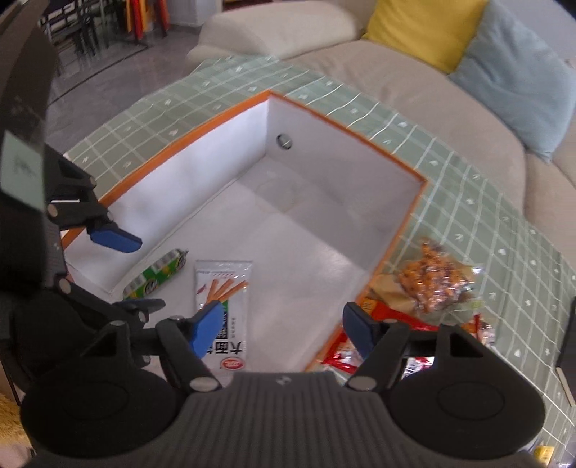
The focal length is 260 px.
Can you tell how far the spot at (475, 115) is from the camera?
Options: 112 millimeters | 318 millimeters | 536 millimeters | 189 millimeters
536 millimeters
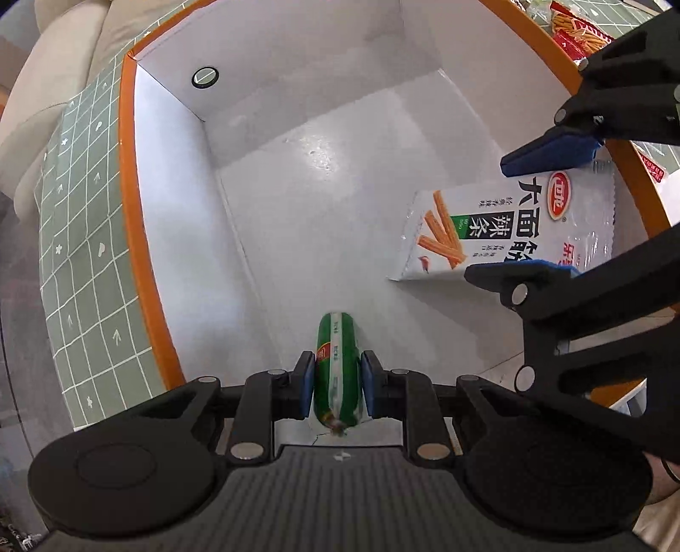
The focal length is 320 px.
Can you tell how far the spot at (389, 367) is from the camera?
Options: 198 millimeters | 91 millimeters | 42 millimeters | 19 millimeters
198 millimeters
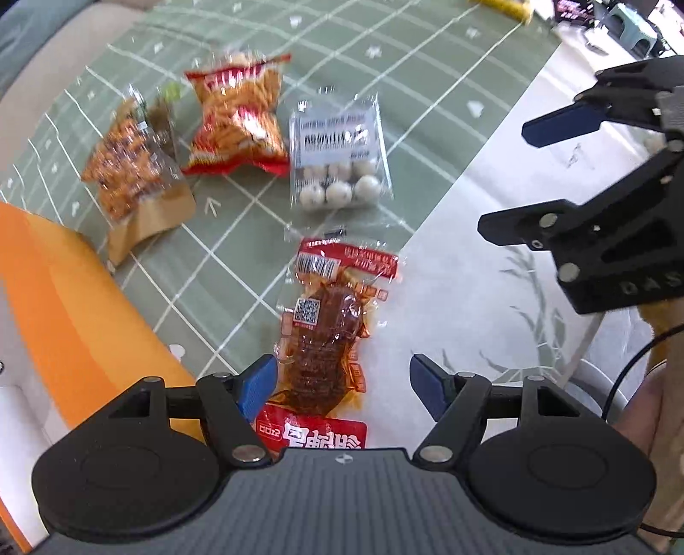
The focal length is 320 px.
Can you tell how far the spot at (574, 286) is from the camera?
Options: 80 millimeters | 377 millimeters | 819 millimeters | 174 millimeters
80 millimeters
